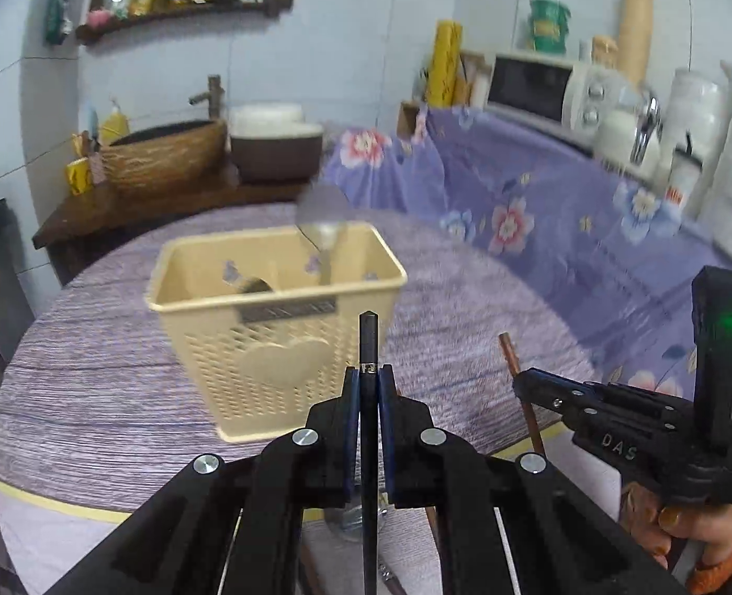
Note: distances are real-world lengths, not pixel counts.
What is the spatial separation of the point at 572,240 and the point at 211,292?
71.7cm

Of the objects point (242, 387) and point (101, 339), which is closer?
point (242, 387)

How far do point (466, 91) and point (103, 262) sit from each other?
1.204 meters

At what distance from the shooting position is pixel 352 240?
0.223m

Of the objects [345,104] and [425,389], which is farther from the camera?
[345,104]

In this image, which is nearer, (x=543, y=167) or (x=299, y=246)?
(x=299, y=246)

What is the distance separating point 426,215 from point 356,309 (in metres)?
0.800

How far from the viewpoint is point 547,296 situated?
0.681 metres

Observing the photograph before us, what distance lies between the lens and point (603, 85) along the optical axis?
49.8cm

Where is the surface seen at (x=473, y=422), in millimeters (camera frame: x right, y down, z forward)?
(102, 118, 276)

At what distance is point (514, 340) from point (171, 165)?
30.80 inches

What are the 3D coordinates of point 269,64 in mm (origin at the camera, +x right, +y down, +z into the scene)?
(-342, -818, 876)

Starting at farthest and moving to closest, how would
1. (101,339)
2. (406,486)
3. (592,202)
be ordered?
(592,202) > (101,339) > (406,486)

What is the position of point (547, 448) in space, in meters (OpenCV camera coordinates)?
(0.173, 0.145, 0.248)

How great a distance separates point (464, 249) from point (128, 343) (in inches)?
20.45

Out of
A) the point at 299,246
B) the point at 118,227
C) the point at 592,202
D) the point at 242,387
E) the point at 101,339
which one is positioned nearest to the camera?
the point at 242,387

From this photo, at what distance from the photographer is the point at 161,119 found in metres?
0.823

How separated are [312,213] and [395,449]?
0.160 m

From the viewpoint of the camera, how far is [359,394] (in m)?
0.108

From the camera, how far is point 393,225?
571 mm

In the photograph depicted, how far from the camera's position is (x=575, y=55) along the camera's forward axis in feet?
2.189

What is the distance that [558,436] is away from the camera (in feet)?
0.847

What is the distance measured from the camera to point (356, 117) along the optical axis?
3.739 feet
